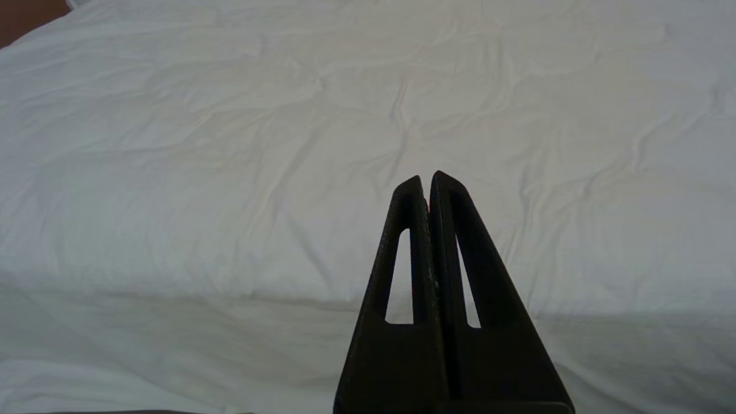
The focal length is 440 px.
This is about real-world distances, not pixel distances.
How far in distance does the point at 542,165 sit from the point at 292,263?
12.47 inches

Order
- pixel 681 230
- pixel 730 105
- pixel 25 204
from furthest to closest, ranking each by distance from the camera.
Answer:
pixel 730 105 → pixel 25 204 → pixel 681 230

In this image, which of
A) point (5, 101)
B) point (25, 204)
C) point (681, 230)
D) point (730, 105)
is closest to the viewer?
point (681, 230)

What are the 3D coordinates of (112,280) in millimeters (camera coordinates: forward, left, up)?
(480, 272, -78)

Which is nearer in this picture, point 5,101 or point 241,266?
point 241,266

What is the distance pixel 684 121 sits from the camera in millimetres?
585

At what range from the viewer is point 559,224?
46.1cm

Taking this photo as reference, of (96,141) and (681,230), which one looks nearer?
(681,230)

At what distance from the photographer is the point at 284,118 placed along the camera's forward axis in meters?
0.635

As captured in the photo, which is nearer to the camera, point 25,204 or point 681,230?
point 681,230

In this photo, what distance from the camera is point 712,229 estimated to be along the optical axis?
1.452ft

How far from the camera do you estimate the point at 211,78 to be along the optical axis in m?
0.737

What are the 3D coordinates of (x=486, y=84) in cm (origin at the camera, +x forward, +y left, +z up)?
(68.8, -18.6, 19.3)

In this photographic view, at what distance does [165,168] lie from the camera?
1.837ft

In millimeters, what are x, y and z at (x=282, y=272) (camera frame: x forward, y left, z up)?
(454, 86, -66)

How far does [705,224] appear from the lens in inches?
17.62

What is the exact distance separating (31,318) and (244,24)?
0.647m

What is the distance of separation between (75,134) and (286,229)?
372mm

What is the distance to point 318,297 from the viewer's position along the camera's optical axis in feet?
1.463

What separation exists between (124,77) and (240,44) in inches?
8.17

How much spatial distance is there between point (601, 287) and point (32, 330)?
65.6 cm

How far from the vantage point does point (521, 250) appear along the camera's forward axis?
44.4 centimetres

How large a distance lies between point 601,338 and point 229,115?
0.551 m
